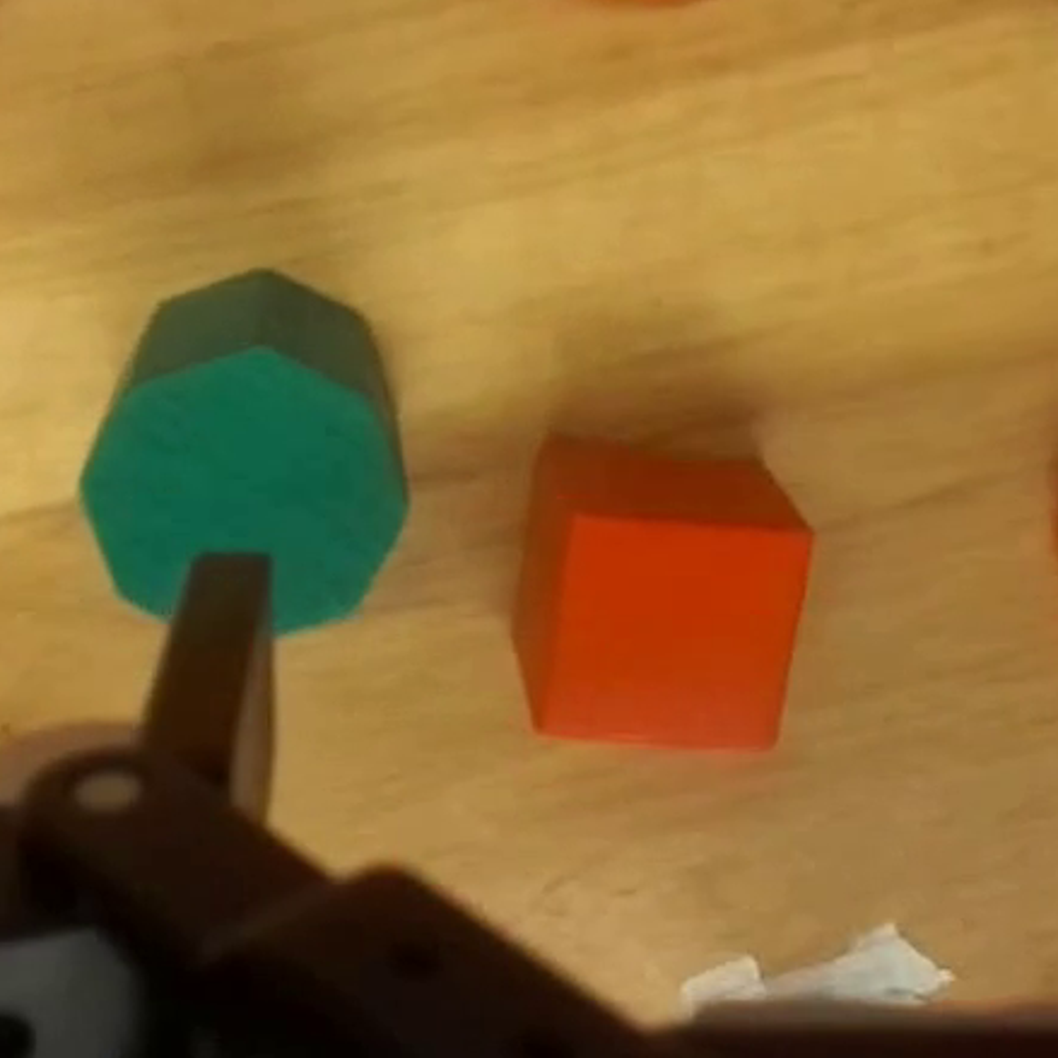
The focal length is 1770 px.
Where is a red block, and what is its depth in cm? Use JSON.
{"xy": [673, 632], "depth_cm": 22.7}
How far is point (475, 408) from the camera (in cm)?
24.8
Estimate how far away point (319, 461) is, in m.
0.208
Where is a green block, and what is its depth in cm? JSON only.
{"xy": [242, 466], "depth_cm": 20.8}
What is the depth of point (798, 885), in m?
0.273
